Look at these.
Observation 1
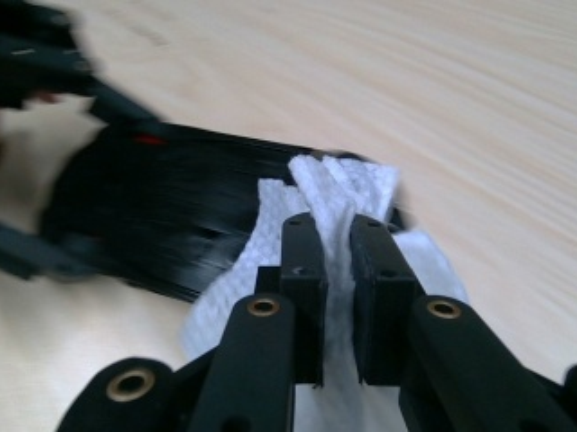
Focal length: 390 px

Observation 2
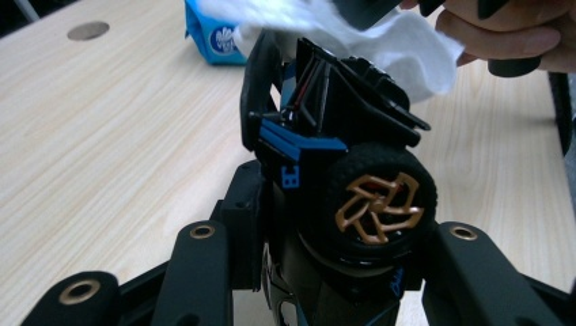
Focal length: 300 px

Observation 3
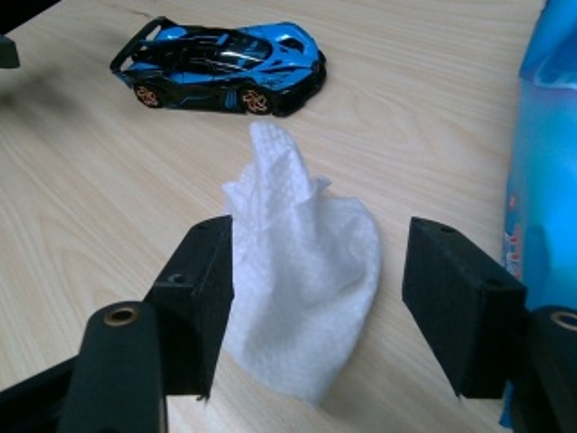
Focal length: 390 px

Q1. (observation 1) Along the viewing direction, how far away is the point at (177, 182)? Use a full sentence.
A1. The camera is separated from the point at (177, 182) by 14.9 centimetres.

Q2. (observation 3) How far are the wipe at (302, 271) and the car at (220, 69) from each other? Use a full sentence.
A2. Measured in 3D, the distance from the wipe at (302, 271) to the car at (220, 69) is 15.7 centimetres.

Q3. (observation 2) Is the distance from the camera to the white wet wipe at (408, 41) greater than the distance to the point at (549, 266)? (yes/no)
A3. no

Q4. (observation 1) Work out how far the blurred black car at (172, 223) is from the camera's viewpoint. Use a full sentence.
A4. The distance from the camera to the blurred black car at (172, 223) is 13.8 centimetres.

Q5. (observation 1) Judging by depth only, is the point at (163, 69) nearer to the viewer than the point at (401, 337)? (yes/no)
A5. no

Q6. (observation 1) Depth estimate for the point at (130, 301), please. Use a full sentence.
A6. From where the picture was taken, the point at (130, 301) is about 15.8 centimetres away.

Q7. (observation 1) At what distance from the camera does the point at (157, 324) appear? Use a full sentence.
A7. Along the camera's viewing axis, the point at (157, 324) is 15.1 centimetres out.

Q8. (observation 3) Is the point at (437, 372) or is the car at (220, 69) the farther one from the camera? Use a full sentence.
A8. Of the point at (437, 372) and the car at (220, 69), the one sitting further away is the car at (220, 69).

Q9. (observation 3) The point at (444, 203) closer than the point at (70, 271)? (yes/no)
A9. yes

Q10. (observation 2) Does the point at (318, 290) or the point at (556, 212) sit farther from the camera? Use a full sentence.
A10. Out of the point at (318, 290) and the point at (556, 212), the one further from the camera is the point at (556, 212).

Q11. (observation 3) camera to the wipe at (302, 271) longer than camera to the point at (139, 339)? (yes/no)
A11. yes

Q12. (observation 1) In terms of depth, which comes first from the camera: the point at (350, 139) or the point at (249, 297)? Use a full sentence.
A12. Between the point at (350, 139) and the point at (249, 297), the one closer to the camera is the point at (249, 297).

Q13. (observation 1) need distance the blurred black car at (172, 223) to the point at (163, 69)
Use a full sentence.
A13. The segment joining the blurred black car at (172, 223) and the point at (163, 69) has a length of 16.6 centimetres.

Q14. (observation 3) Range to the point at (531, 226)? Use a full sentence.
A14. The point at (531, 226) lies at roughly 10.9 centimetres from the camera.

